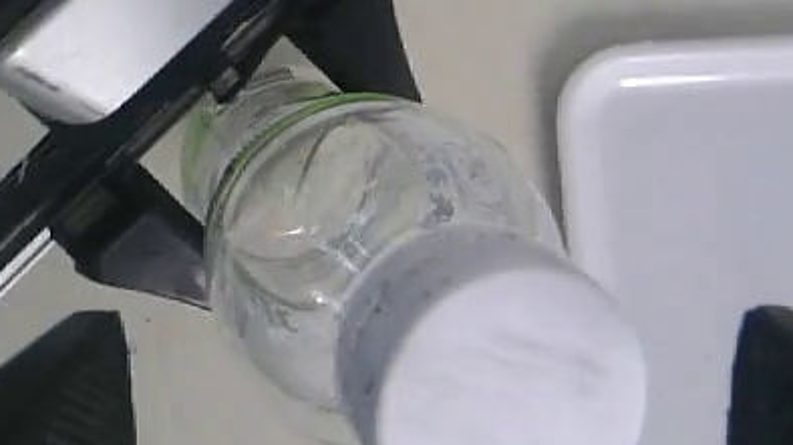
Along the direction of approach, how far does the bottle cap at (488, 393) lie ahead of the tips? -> 0.5 centimeters
